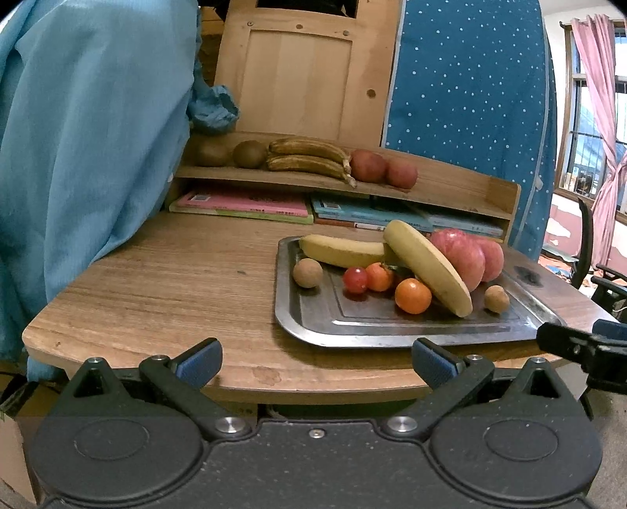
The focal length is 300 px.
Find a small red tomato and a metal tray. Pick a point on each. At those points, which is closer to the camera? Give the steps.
Small red tomato: at (356, 278), depth ≈ 25.9 cm
Metal tray: at (323, 317), depth ≈ 22.6 cm
Compare the depths: 22.6 < 25.9
Answer: metal tray
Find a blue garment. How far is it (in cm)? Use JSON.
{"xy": [98, 87], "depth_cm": 19.3}
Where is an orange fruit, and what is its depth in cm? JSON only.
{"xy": [412, 296], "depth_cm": 23.8}
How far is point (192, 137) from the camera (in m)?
0.45
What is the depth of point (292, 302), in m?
0.22
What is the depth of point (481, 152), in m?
0.59
